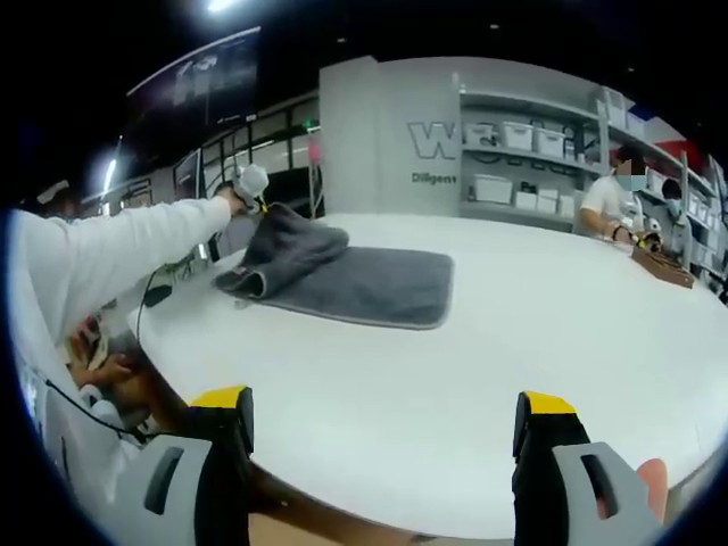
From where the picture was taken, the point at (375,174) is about 2713 millimeters away.
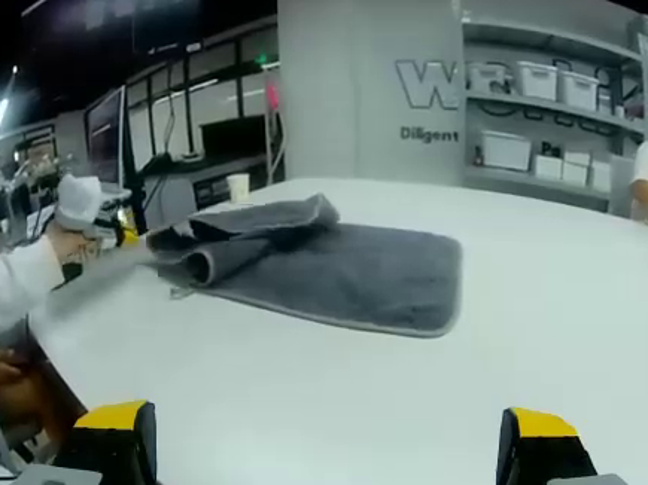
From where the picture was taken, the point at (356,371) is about 283 millimeters away.
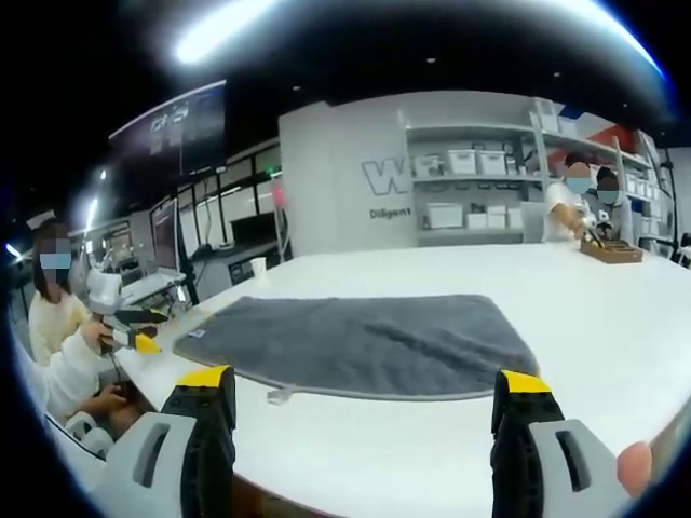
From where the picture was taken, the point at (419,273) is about 769 millimeters away.
